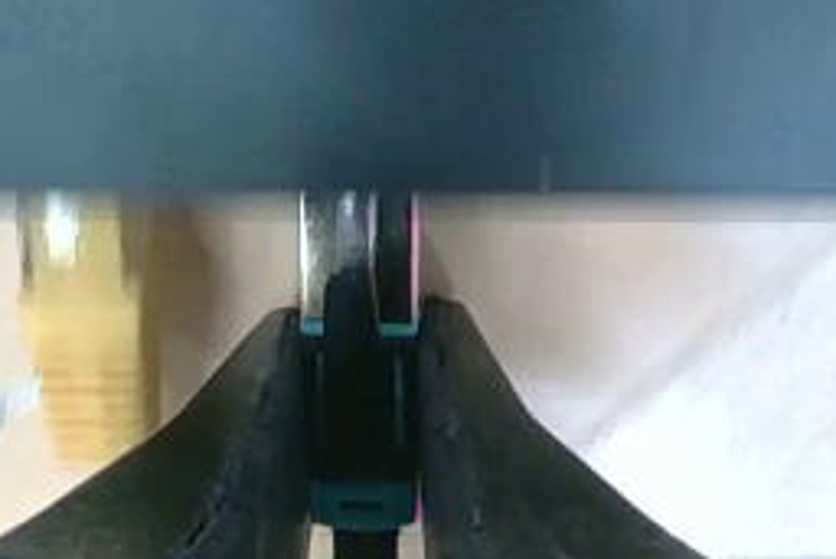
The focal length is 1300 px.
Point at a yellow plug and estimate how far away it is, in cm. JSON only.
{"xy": [86, 302], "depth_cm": 13.6}
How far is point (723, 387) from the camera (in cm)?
14.2
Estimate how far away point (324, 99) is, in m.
0.105
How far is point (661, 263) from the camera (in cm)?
13.8
